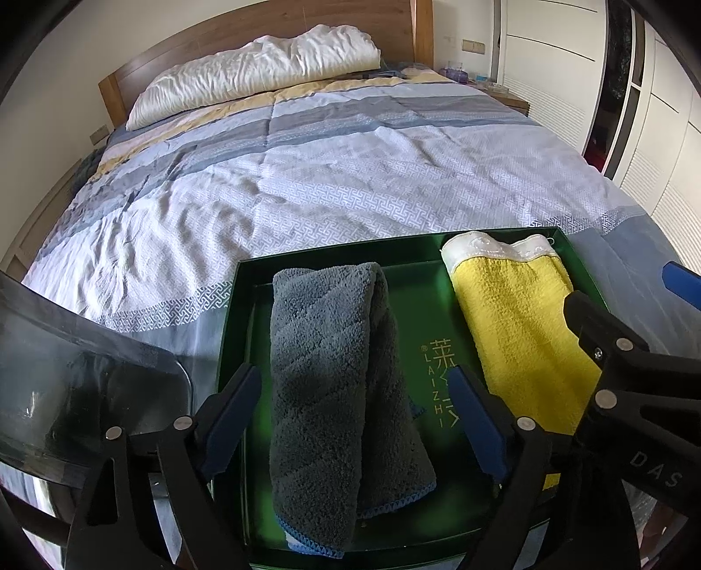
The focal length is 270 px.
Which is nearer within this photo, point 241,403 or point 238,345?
point 241,403

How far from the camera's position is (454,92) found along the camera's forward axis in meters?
0.561

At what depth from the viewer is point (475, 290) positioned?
16.5cm

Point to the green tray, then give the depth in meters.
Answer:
(245, 281), 0.191 meters

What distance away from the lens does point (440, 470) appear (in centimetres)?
12.2

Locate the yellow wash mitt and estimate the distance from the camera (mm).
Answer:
[522,338], 142 mm

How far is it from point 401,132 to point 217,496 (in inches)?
19.43

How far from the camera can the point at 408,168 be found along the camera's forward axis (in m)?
0.301

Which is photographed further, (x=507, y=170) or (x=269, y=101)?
(x=269, y=101)

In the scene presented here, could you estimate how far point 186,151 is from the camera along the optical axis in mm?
461

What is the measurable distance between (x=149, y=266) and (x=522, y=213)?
0.417 m

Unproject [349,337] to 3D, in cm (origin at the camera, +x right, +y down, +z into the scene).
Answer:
(0.0, 1.8, 11.7)

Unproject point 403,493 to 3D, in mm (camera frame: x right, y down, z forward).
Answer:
(23, 84, 91)

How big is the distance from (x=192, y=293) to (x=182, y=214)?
0.486ft

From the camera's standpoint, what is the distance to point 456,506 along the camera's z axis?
10.7 cm

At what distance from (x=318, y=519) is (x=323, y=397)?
0.053m

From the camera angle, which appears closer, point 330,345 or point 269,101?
point 330,345

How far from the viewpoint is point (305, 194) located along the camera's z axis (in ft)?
0.923

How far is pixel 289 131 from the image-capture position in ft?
1.409
